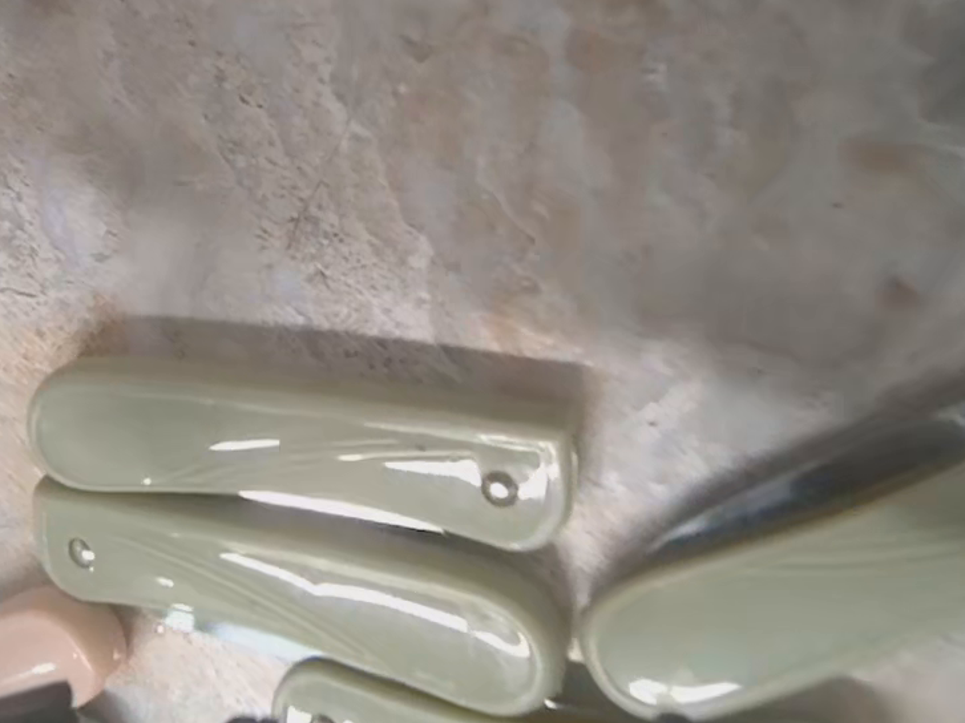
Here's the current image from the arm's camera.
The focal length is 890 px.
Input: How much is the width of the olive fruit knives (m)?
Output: 0.022
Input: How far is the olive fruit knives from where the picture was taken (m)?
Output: 0.156
